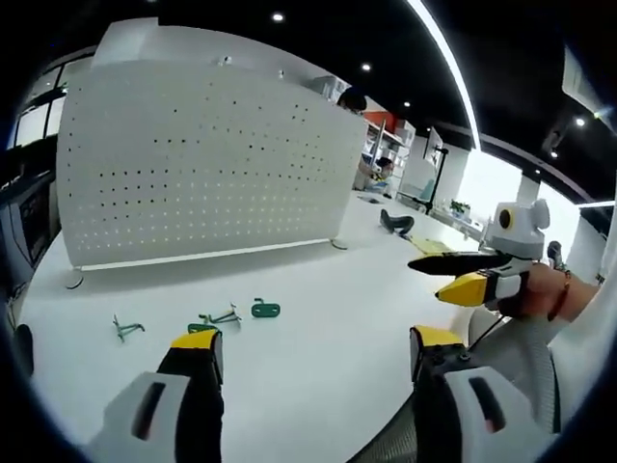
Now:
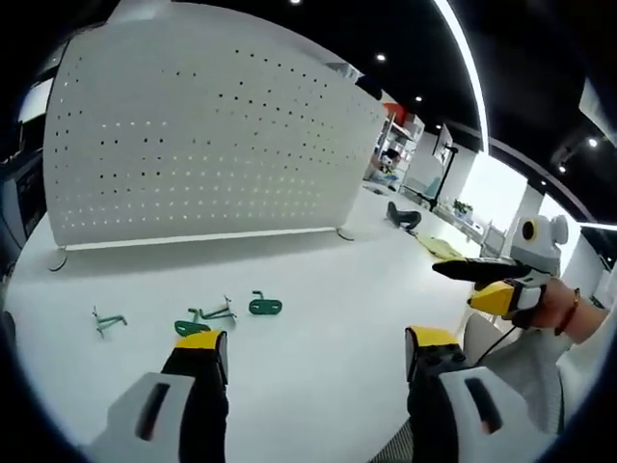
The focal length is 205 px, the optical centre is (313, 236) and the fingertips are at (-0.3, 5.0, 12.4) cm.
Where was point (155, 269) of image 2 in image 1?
[163, 285]
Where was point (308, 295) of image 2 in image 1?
[305, 300]
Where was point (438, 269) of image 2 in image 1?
[413, 266]
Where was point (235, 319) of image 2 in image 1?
[240, 322]
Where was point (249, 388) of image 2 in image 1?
[250, 389]
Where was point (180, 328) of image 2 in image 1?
[192, 330]
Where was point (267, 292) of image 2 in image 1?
[267, 299]
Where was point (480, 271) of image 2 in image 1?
[456, 264]
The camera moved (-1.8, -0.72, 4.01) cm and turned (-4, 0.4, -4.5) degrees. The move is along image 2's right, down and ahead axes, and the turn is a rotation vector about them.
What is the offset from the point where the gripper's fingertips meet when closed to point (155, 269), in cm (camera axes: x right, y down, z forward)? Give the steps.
Same point in image 1: (163, 285)
Lens distortion: too large to triangulate
Depth: about 24.0 cm
Right of the camera: about -24.0 cm
Down from the camera: about 5.1 cm
Offset = (right, down, depth) - fingertips = (-24.0, 5.1, 24.0) - (-0.3, 5.0, 12.4) = (-23.7, 0.1, 11.6) cm
Would the fingertips close on that exact spot? no
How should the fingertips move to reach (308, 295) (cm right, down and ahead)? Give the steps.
Same point in image 1: (305, 300)
Lens distortion: small
With the camera's turn undone = (305, 300) rotated by (4, -0.4, 4.5) degrees = (299, 284)
Disparity in y = 284 - 295 = -11 px
Pixels from centre = 284 - 236 = 48 px
Depth = (focal length * move down - pixels from centre * move ahead) / disparity = (205 * (-0.72) - 48 * 4.01) / (-11) = (-147.6 - 192.48) / (-11) = -340.08 / (-11) = 30.9 cm
Right of the camera: about -0.7 cm
Down from the camera: about 9.2 cm
Offset = (right, down, depth) - fingertips = (-0.7, 9.2, 30.9) - (-0.3, 5.0, 12.4) = (-0.4, 4.2, 18.5) cm
Would the fingertips close on that exact spot? no
